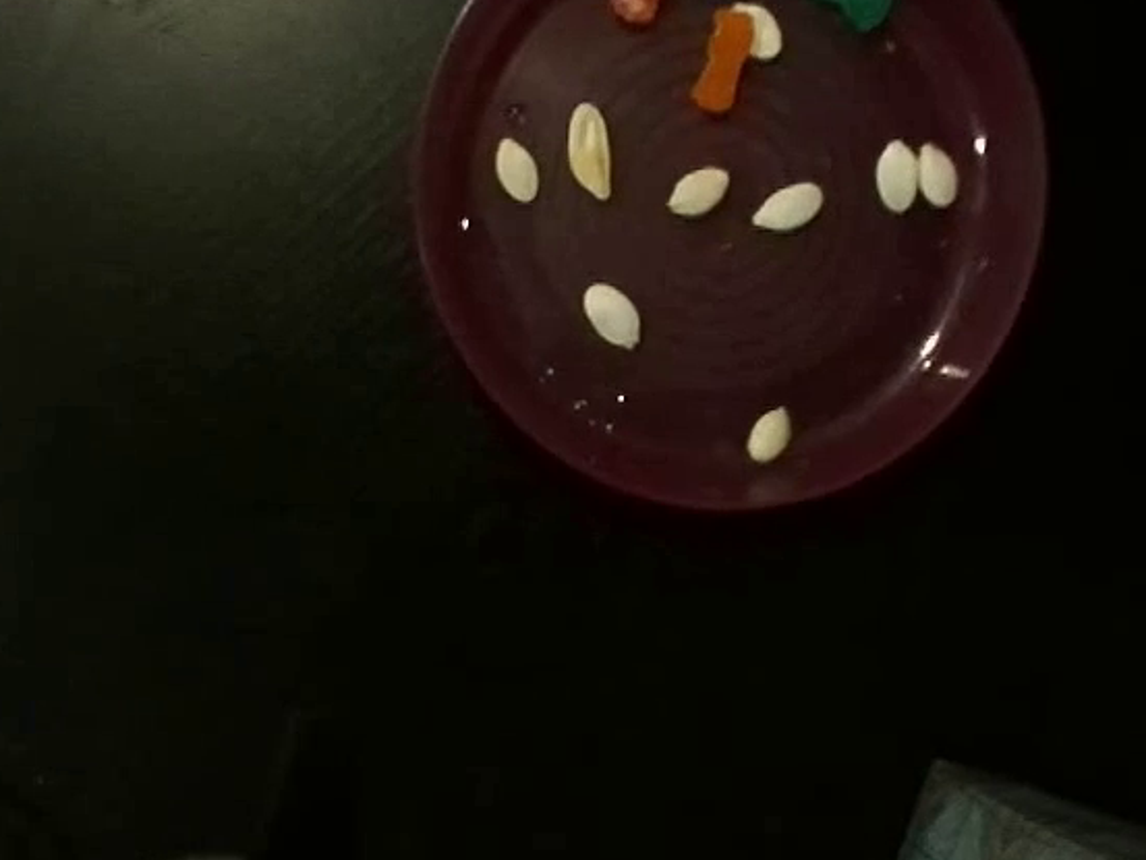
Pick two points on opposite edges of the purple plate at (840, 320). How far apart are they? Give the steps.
Real span: about 18.9 cm
Edges: (413, 190), (1043, 190)
Span in the image = 1043 - 413 = 630 px
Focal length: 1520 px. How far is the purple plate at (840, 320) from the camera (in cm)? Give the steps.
Depth = focal length * real span / span in the image = 1520 * 18.9 / 630 = 45.6 cm
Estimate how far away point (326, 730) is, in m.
0.476
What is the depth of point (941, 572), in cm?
48.2
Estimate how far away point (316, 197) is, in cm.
46.1
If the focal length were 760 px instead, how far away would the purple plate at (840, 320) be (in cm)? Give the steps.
Depth = focal length * real span / span in the image = 760 * 18.9 / 630 = 22.8 cm
